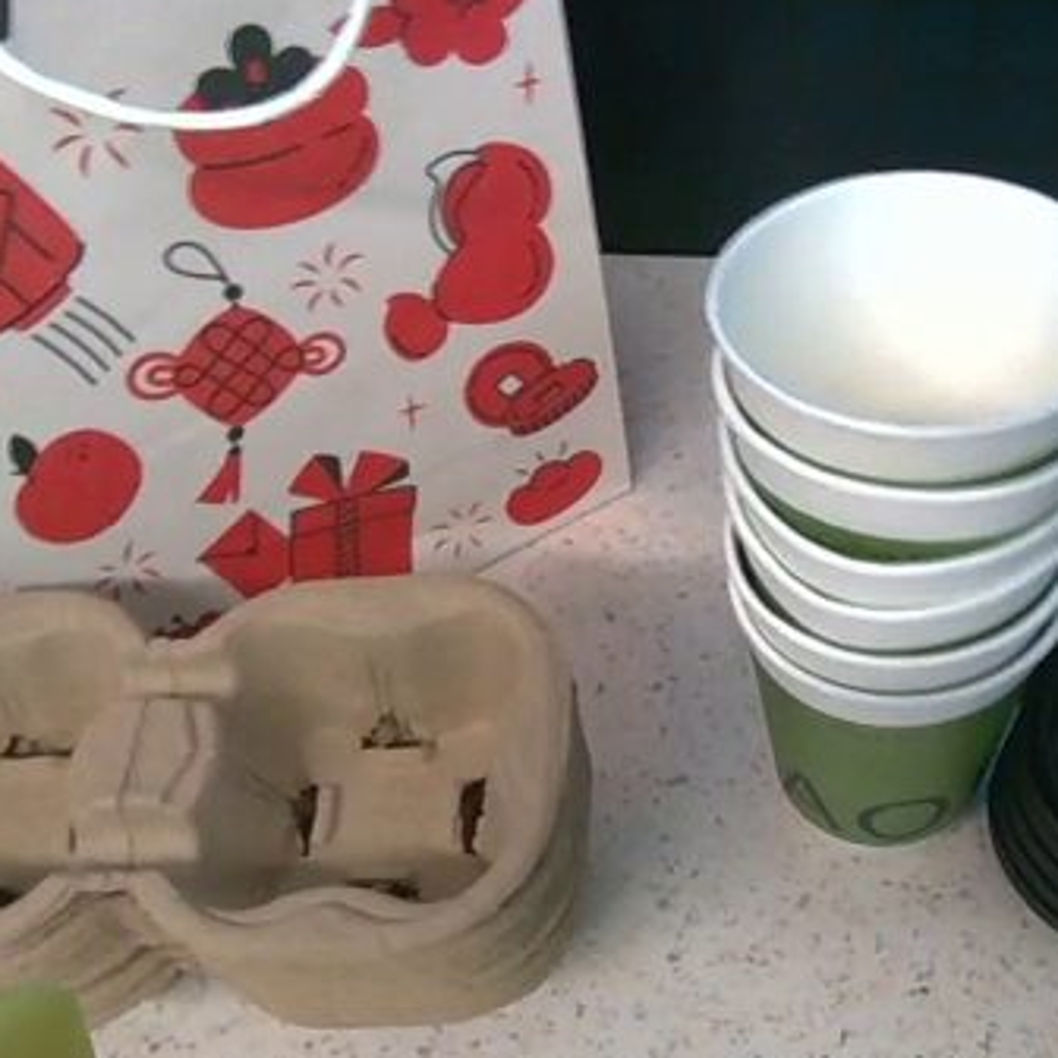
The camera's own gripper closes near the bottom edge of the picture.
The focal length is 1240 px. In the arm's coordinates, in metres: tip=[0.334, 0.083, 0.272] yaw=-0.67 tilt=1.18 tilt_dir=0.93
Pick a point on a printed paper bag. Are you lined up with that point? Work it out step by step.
Printed paper bag: pixel (203, 259)
Going straight down, the gripper lands: below the image
Offset right in the image ≈ -0.142 m
Offset up in the image ≈ 0.259 m
Image right, in the arm's axes = (cos(yaw), sin(yaw)) = (cos(-0.67), sin(-0.67)) = (0.784, -0.621)
Image up, in the arm's axes = (-sin(yaw), cos(yaw)) = (0.621, 0.784)
Move = offset right × image right + offset up × image up = -0.142 × (0.784, -0.621) + 0.259 × (0.621, 0.784) = (0.050, 0.291) m
Target = tip + move = (0.334, 0.083) + (0.050, 0.291) = (0.384, 0.374) m
Distance to move = √(0.050² + 0.291²) = 0.295 m
Lined up (within 0.02 m)? 0.295 ≥ 0.02, so no
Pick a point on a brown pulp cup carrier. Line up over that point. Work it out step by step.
Brown pulp cup carrier: pixel (319, 804)
Going straight down, the gripper lands: below the image
Offset right in the image ≈ -0.118 m
Offset up in the image ≈ 0.147 m
Image right, in the arm's axes = (cos(yaw), sin(yaw)) = (cos(-0.67), sin(-0.67)) = (0.784, -0.621)
Image up, in the arm's axes = (-sin(yaw), cos(yaw)) = (0.621, 0.784)
Move = offset right × image right + offset up × image up = -0.118 × (0.784, -0.621) + 0.147 × (0.621, 0.784) = (-0.001, 0.189) m
Target = tip + move = (0.334, 0.083) + (-0.001, 0.189) = (0.333, 0.272) m
Distance to move = √((-0.001)² + 0.189²) = 0.189 m
Lined up before the move (within 0.02 m)? 0.189 ≥ 0.02, so no
